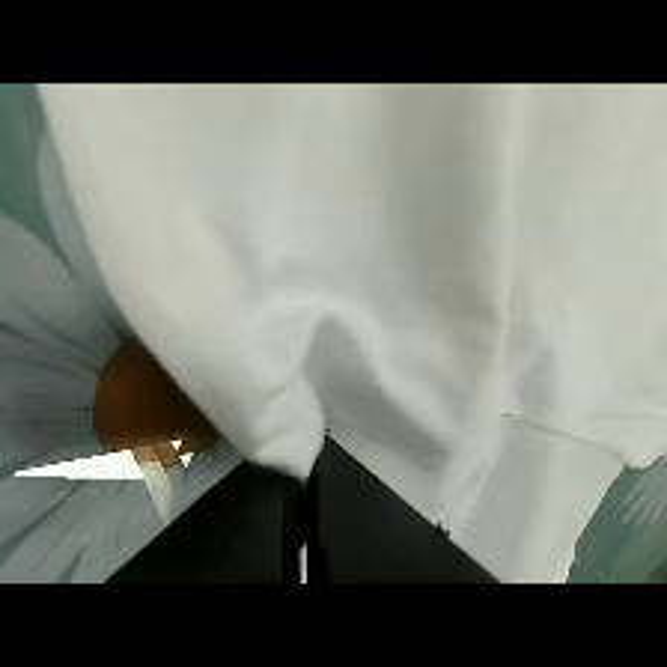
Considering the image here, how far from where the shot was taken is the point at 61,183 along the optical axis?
0.10 metres

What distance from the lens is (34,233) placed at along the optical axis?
0.11 m
